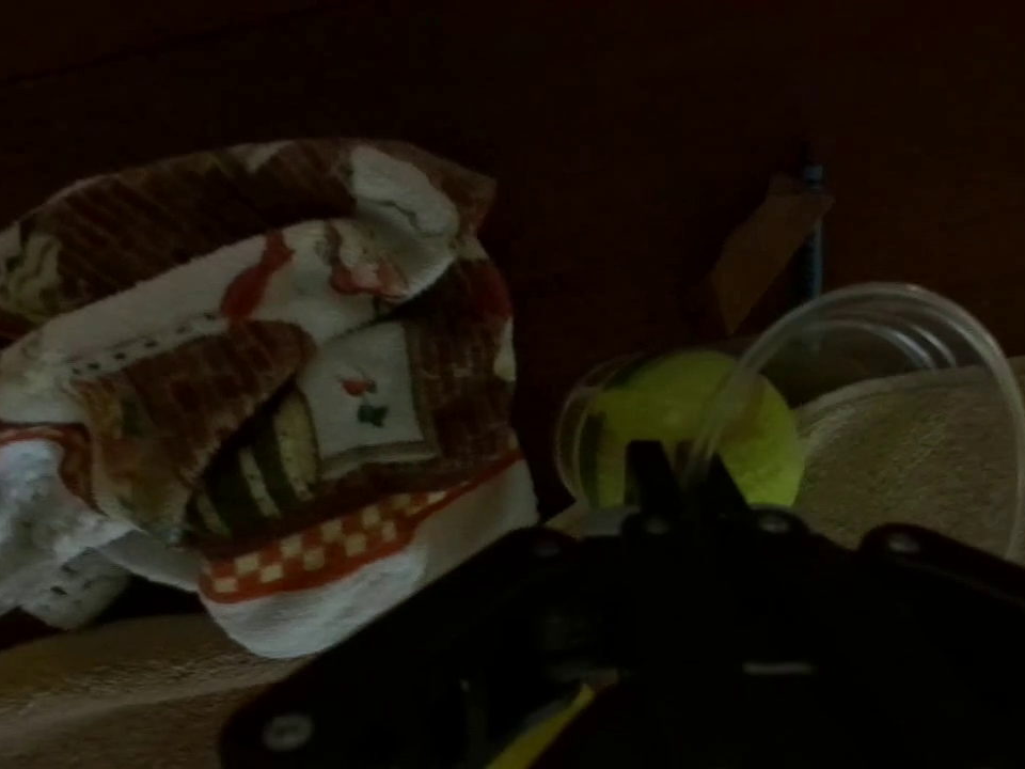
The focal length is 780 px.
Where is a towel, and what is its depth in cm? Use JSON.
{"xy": [199, 377], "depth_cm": 22.1}
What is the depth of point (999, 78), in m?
0.307
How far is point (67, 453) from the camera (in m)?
0.251
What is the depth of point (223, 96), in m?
0.309
